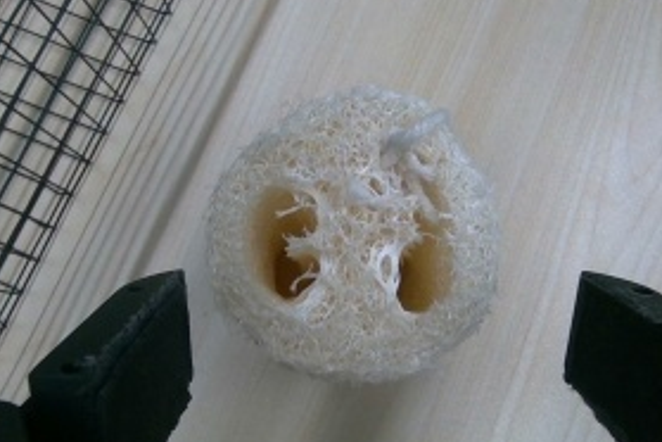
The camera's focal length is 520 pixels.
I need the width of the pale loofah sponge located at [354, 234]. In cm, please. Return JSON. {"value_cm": 5.7}
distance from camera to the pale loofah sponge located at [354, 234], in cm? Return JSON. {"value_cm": 10.5}
